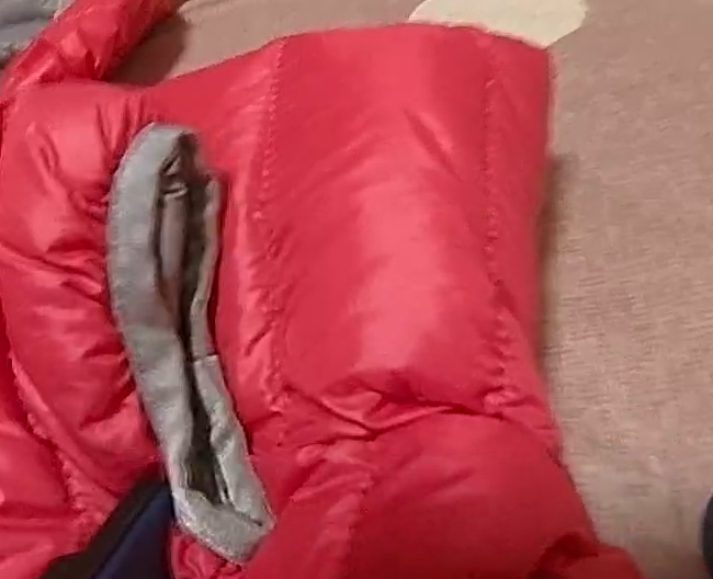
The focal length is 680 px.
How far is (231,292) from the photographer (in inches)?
4.61

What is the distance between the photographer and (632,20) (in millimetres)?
209

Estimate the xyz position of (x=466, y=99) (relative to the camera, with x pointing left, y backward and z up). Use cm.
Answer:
(-2.1, -12.7, 3.7)

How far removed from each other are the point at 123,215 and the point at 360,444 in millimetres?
57

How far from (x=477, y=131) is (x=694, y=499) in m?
0.08

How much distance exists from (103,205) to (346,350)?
0.174 ft

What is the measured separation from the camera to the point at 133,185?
0.11 metres

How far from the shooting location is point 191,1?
0.31 metres

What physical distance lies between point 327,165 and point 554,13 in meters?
0.15

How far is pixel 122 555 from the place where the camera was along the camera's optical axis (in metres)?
0.09

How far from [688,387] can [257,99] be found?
10.4cm

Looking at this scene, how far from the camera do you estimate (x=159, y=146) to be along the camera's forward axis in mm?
113

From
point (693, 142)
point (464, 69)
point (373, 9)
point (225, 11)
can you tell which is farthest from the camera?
point (225, 11)

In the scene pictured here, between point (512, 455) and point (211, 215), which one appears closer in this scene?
point (512, 455)

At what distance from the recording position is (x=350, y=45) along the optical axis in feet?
0.44

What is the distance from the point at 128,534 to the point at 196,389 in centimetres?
2.8

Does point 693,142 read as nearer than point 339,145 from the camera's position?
No

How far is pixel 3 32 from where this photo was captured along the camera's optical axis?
0.29 m

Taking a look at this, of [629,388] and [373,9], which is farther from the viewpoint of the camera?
[373,9]

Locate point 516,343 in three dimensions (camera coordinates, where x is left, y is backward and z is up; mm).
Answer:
(-25, -103, -8)

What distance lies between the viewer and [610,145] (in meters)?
0.17

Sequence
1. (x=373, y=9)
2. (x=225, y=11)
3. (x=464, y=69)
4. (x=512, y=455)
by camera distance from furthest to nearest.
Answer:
(x=225, y=11)
(x=373, y=9)
(x=464, y=69)
(x=512, y=455)

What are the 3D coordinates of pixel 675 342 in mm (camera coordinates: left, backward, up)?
(-63, -124, -11)
